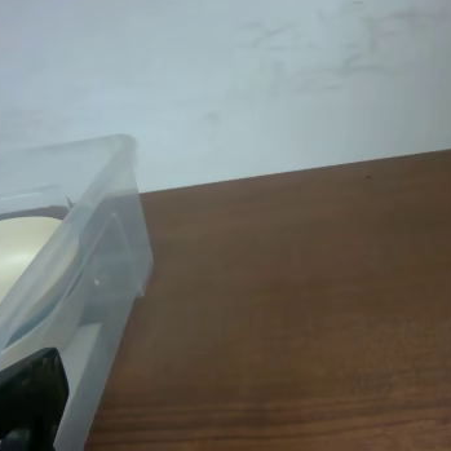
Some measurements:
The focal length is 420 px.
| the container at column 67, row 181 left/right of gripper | left |
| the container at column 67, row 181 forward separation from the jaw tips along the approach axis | 0.332 meters |
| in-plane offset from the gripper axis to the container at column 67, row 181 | 0.206 meters left, then 0.074 meters down |
